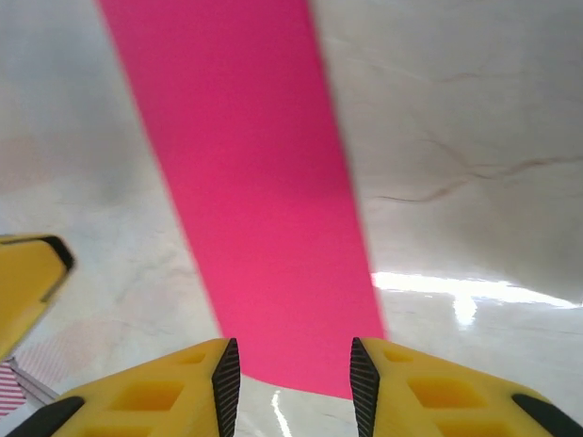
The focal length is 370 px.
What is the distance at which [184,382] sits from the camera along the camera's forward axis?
0.223 feet

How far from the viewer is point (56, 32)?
0.195 metres

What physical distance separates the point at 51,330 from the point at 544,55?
47.5 cm

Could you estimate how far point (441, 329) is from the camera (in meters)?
0.122

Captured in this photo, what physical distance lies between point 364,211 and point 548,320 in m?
0.060

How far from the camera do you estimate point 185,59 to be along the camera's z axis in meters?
0.148

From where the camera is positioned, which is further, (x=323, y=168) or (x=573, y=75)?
(x=323, y=168)

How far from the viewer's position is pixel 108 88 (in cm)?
18.5

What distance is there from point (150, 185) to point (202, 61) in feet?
0.250

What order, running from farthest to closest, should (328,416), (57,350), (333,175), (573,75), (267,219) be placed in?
(57,350)
(328,416)
(267,219)
(333,175)
(573,75)

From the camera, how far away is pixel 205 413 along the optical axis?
6.4cm

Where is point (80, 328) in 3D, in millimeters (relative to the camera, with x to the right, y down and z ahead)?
(-194, 101, 337)

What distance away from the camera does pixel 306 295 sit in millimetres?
153

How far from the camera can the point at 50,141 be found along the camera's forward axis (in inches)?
9.60

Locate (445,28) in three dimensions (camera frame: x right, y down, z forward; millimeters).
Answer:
(39, -48, 93)

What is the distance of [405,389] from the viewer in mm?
65

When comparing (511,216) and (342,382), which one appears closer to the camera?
(511,216)

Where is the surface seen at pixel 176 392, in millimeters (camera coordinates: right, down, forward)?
(-22, 33, 69)

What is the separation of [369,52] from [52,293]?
0.137 metres

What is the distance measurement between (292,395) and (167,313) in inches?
3.74

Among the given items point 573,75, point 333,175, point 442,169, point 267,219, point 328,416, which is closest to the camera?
point 573,75

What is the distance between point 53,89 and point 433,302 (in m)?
0.237
